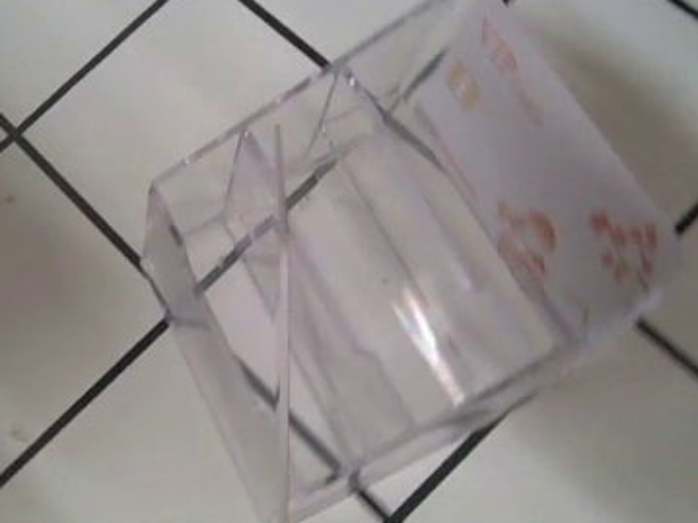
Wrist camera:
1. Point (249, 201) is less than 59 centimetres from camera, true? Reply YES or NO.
YES.
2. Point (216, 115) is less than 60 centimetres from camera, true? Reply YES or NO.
YES.
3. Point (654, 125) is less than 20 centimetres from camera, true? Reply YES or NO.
NO.
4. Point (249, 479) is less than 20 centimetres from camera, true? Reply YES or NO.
NO.
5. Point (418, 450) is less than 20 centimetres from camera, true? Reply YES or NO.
NO.
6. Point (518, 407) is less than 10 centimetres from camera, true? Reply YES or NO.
NO.
